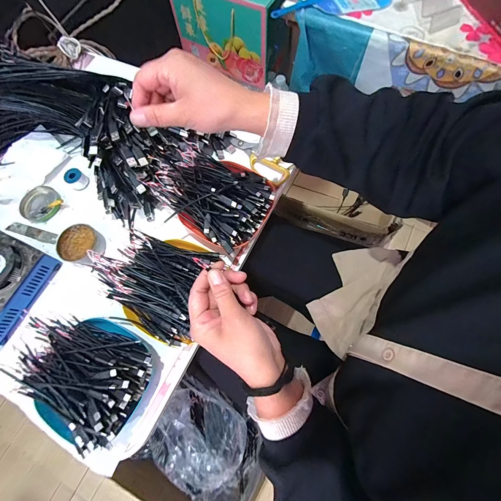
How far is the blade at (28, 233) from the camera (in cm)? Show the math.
Endpoints: (7, 226), (56, 241)
Physical size ≈ 8.7 cm
Size in pixels = √((56 − 7)² + (241 − 226)²) = 51 px
Focal length ≈ 280 px
Distance from the camera = focal length × physical size / size in pixels = 280 × 8.7 / 51 = 47.8 cm
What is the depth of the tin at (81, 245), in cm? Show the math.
Endpoints: (55, 245), (106, 245)
Physical size ≈ 8.2 cm
Size in pixels = 106 − 55 = 51 px
Distance from the camera = focal length × physical size / size in pixels = 280 × 8.2 / 51 = 45.0 cm
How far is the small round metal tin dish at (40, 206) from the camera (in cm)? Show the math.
Endpoints: (25, 219), (54, 190)
Physical size ≈ 7.2 cm
Size in pixels = √((54 − 25)² + (219 − 190)²) = 41 px
Distance from the camera = focal length × physical size / size in pixels = 280 × 7.2 / 41 = 49.2 cm
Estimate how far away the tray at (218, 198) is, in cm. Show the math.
Endpoints: (151, 149), (261, 225)
Physical size ≈ 21.0 cm
Size in pixels = √((261 − 151)² + (225 − 149)²) = 134 px
Distance from the camera = focal length × physical size / size in pixels = 280 × 21.0 / 134 = 43.9 cm
